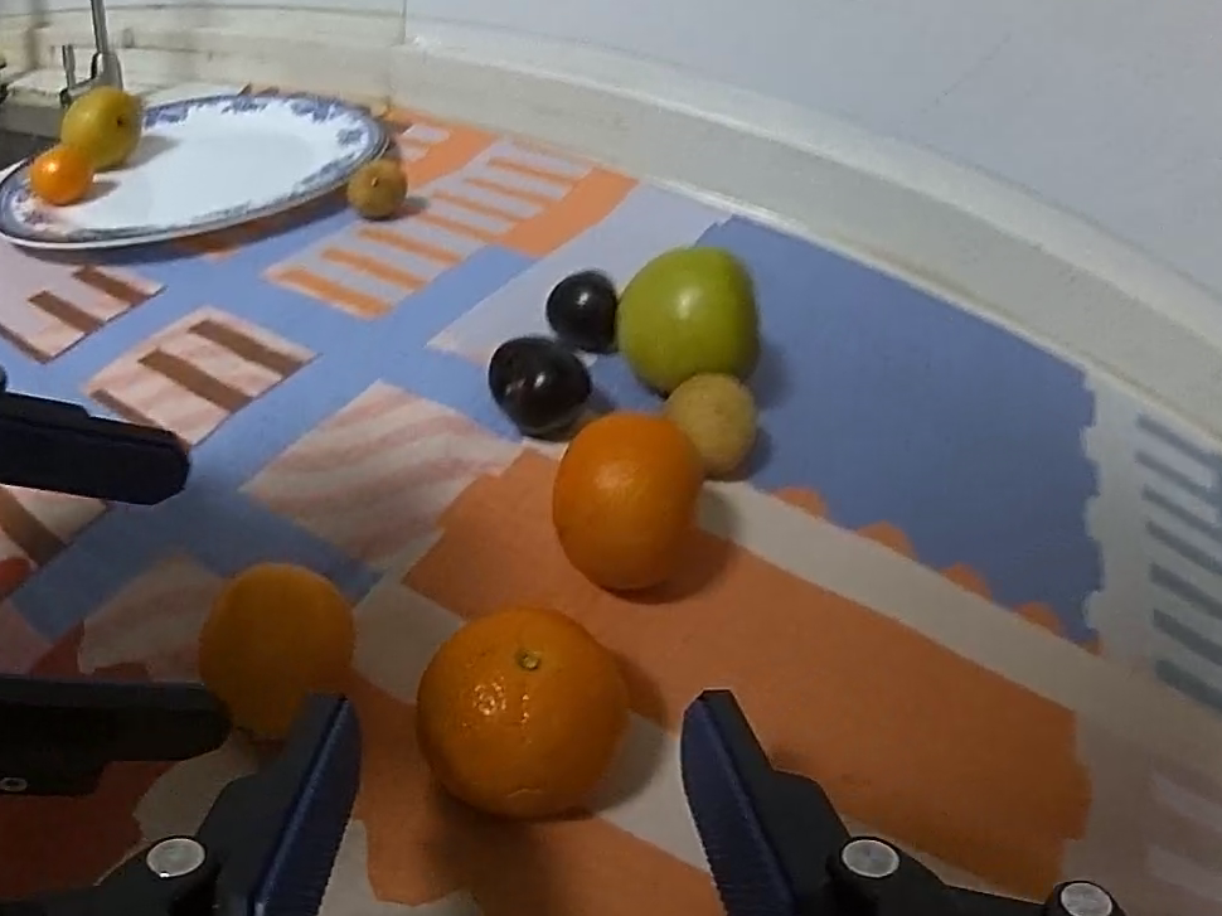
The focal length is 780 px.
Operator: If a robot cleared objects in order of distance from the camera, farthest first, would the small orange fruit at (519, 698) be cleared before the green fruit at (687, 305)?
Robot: no
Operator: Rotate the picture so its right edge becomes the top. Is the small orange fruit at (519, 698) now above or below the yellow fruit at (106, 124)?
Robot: above
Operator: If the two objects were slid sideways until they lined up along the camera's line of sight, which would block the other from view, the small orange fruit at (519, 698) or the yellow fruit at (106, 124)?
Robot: the small orange fruit
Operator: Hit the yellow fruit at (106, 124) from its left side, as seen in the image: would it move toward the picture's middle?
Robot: yes
